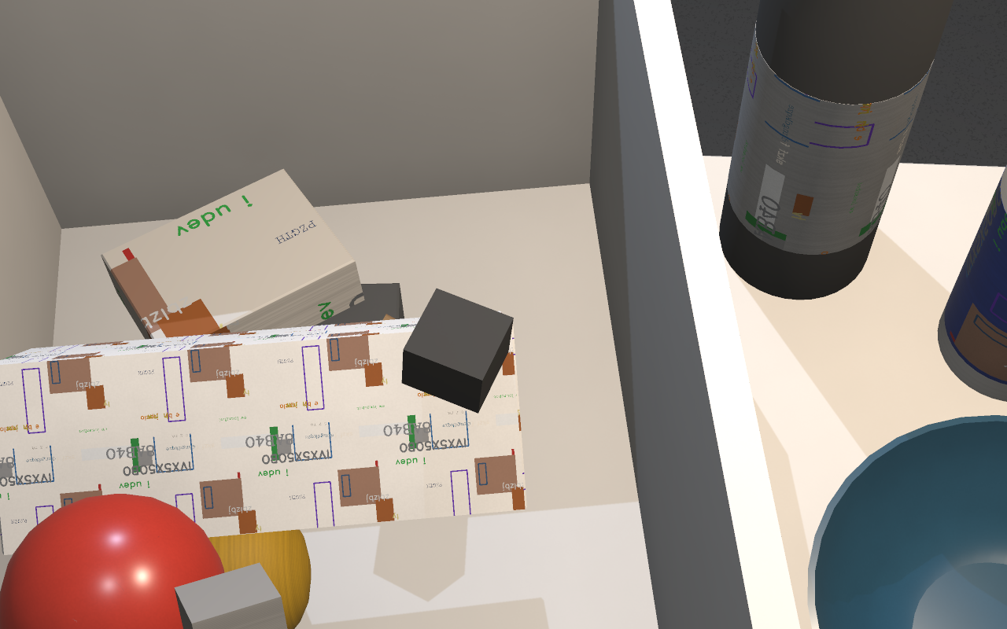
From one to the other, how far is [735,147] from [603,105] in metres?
0.067

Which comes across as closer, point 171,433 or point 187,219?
point 171,433

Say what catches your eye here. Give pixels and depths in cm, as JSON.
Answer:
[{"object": "box", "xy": [252, 432], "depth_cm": 55.9}]

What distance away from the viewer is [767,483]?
0.455 metres

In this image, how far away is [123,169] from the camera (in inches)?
29.14

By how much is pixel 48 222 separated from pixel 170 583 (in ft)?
1.024

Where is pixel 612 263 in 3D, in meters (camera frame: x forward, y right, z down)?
(0.711, 0.051, -0.024)

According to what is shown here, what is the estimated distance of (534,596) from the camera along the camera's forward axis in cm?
66.7

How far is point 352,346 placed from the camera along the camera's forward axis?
21.99 inches

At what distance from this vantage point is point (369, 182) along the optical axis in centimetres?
76.7

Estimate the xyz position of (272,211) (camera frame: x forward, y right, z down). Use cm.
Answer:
(68.9, -10.5, -4.7)

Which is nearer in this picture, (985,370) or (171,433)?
(171,433)

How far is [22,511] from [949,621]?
389 millimetres

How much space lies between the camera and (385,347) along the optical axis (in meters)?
0.559

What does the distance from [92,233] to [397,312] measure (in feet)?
0.619

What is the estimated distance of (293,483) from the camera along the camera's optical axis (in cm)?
56.1

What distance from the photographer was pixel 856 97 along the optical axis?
618 mm

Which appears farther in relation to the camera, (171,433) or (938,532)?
(938,532)
